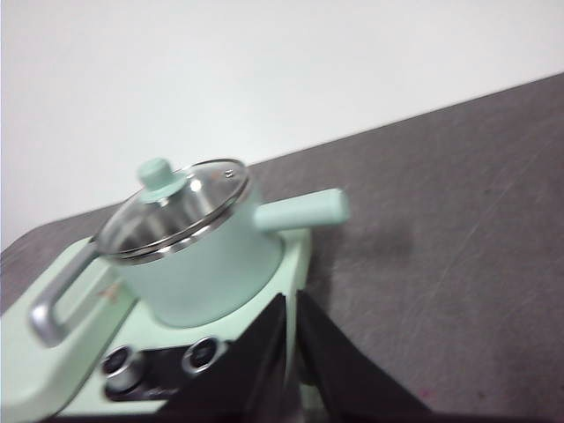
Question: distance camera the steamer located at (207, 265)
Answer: 334 mm

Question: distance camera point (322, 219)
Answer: 333 mm

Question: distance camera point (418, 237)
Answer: 432 mm

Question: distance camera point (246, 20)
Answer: 667 mm

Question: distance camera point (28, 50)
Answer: 765 mm

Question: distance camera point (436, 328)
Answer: 330 mm

